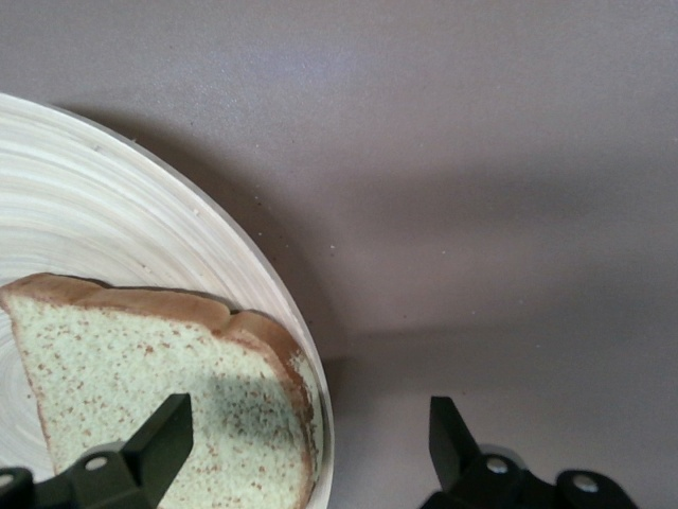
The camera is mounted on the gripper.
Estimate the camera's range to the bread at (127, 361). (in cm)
about 16.5 centimeters
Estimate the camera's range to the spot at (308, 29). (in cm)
about 16.7 centimeters
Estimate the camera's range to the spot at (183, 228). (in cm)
about 16.0 centimeters
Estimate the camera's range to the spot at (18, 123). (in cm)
about 15.0 centimeters
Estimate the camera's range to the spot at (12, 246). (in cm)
about 18.7 centimeters
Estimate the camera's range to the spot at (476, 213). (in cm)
about 17.9 centimeters
